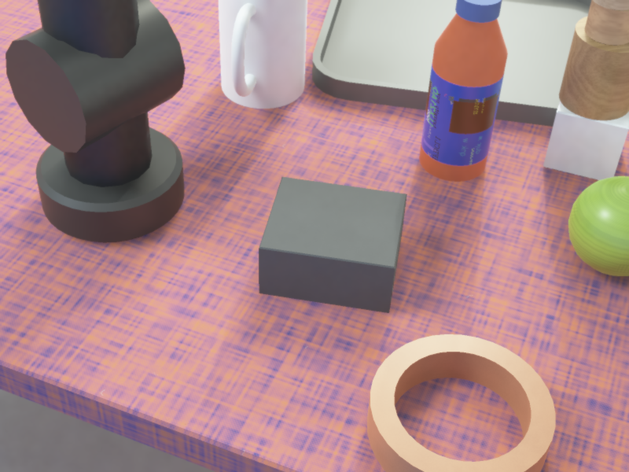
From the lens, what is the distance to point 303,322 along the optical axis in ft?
1.975

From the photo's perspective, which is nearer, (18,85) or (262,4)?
(18,85)

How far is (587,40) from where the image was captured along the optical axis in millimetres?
660

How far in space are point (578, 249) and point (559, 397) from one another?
11.2 cm

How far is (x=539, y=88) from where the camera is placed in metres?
0.805

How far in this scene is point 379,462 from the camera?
526mm

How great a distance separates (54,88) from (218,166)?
0.169m

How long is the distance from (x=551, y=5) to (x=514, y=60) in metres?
0.113

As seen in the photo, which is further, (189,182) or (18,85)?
(189,182)

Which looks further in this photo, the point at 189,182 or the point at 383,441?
the point at 189,182

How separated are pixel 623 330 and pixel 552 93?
0.264 metres

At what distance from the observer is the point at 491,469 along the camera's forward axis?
1.634 feet

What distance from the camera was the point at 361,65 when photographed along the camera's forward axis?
2.695 feet

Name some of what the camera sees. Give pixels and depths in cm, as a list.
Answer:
- cylinder (595, 78): 66.7 cm

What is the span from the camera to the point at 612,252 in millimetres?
608

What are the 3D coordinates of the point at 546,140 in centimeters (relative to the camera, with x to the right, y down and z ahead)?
(18.4, -7.6, 75.6)

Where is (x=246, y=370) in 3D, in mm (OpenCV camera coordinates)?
(-41, 81, 572)

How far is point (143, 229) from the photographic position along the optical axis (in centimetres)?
64.7
